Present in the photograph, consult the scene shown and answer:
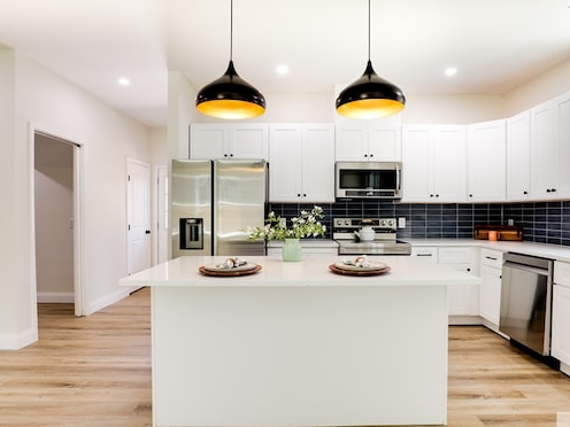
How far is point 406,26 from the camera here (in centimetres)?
279

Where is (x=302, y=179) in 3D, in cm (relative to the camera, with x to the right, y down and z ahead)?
(22, -39, 412)

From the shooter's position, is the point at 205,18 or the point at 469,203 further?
the point at 469,203

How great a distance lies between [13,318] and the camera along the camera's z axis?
11.0 feet

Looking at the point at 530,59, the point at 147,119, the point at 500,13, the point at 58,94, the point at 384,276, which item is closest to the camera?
the point at 384,276

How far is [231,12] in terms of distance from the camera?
2.67 m

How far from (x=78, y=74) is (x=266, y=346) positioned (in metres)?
3.63

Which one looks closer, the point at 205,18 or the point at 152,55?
the point at 205,18

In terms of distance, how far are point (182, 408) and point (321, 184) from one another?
2702mm

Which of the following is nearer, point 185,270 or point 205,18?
point 185,270

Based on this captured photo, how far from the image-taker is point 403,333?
2.01m

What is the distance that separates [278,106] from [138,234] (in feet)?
10.6

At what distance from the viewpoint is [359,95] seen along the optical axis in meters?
2.00

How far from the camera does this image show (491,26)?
2748 mm

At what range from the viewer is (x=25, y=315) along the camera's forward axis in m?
3.48

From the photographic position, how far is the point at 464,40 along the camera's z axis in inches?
118

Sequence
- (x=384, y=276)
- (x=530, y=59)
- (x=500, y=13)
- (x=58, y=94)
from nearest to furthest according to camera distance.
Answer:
(x=384, y=276), (x=500, y=13), (x=530, y=59), (x=58, y=94)

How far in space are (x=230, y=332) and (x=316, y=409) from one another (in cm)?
67

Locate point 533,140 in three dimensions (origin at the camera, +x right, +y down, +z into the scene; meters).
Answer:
(2.40, -0.70, 3.28)

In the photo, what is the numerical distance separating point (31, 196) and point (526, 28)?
182 inches

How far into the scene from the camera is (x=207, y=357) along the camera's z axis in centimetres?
206

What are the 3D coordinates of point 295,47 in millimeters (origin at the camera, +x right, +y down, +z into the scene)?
(105, -1501, 3224)

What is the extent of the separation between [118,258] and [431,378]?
4.55m
